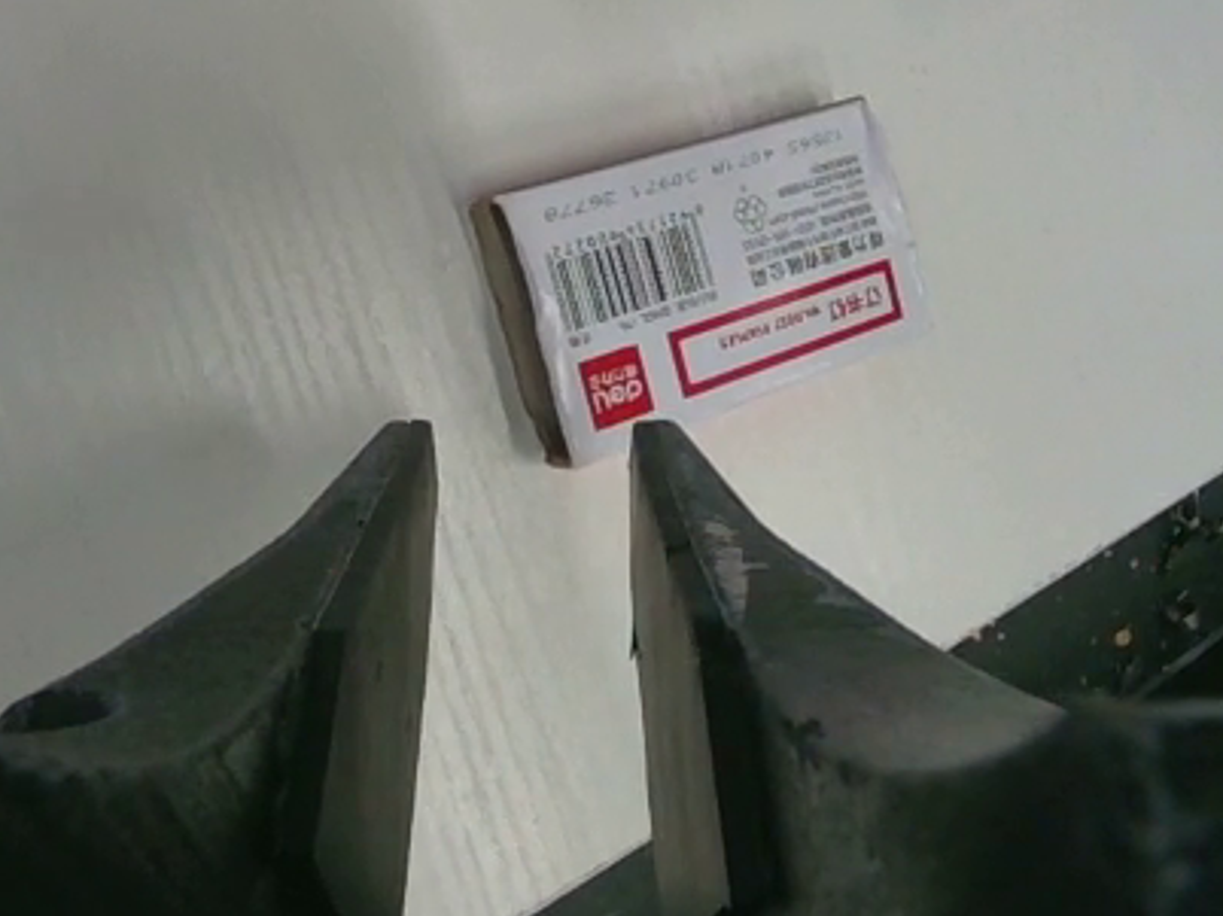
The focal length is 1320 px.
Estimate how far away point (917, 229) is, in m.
0.226
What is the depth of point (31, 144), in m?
0.163
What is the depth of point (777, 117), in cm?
21.5
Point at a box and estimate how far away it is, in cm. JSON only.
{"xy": [710, 266], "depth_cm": 19.3}
